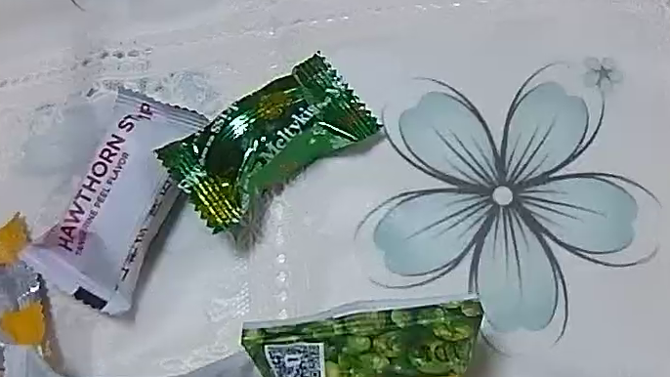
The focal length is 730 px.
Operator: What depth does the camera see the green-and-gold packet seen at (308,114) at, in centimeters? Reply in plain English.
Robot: The camera sees the green-and-gold packet seen at (308,114) at a depth of 20.1 cm.
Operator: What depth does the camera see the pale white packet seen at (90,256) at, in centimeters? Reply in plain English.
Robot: The camera sees the pale white packet seen at (90,256) at a depth of 19.5 cm.
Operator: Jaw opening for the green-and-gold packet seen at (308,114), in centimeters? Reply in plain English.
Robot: The green-and-gold packet seen at (308,114) measures 2.6 cm across.
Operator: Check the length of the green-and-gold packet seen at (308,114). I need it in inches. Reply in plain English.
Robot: Along its longest axis, the green-and-gold packet seen at (308,114) measures 2.2 in.
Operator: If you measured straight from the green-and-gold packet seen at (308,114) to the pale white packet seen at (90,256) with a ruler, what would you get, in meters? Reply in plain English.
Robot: From the green-and-gold packet seen at (308,114) to the pale white packet seen at (90,256) it is 0.074 m.
